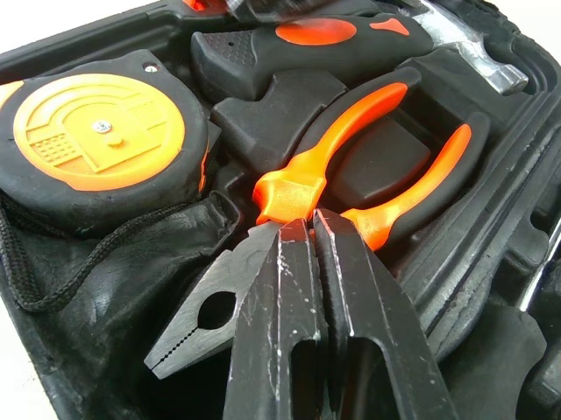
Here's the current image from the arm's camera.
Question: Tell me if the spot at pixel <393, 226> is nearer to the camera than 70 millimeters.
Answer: No.

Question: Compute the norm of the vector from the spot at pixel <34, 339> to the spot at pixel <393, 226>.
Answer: 100 millimeters.

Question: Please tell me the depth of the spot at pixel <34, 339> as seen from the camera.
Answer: 72 millimeters.

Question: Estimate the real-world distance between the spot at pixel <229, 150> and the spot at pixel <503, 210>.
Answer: 101 millimeters.

